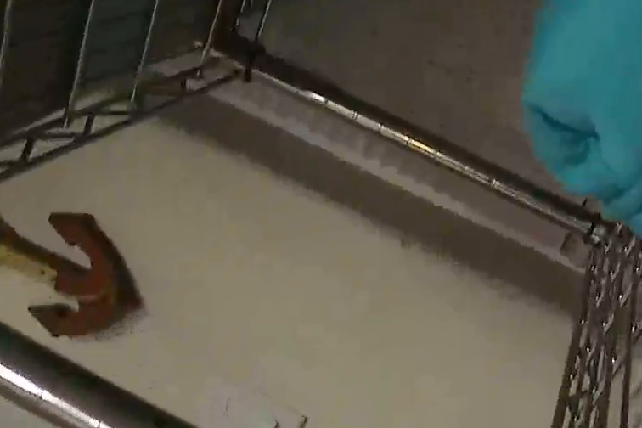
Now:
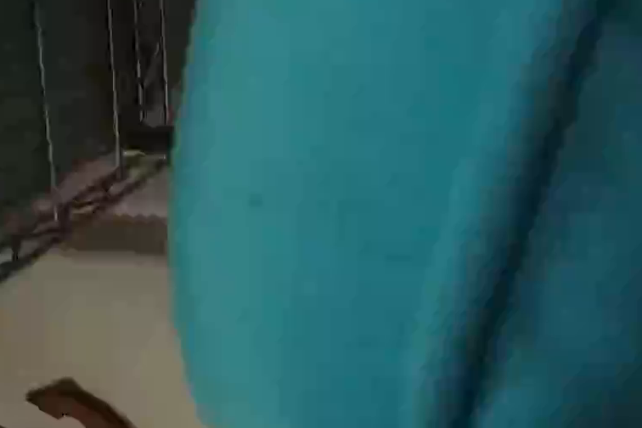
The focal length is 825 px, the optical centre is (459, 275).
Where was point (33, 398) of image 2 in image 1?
[54, 220]
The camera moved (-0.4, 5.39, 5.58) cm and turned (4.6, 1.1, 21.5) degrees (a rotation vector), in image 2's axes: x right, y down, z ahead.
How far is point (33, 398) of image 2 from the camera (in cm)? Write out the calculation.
Match in image 1: (54, 220)
Lens distortion: too large to triangulate
Depth ~ 81.7 cm
